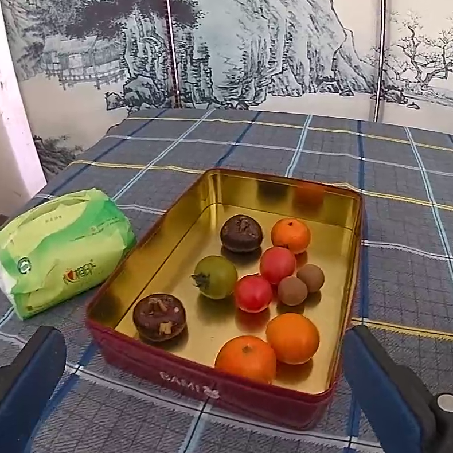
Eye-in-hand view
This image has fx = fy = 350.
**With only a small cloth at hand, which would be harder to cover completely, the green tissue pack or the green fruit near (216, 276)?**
The green tissue pack

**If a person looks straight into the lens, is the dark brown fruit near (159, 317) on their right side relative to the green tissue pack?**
No

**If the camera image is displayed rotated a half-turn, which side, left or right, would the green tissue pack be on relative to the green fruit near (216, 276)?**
Right

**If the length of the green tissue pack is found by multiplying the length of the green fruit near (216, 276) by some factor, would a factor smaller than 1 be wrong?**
Yes

